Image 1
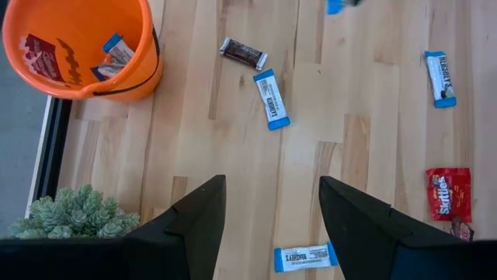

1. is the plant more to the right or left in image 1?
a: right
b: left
b
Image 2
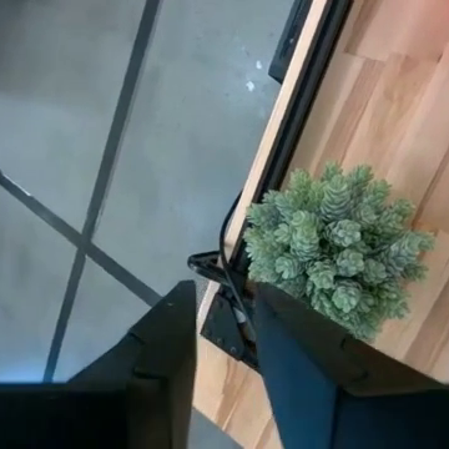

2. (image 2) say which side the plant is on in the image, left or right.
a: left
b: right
b
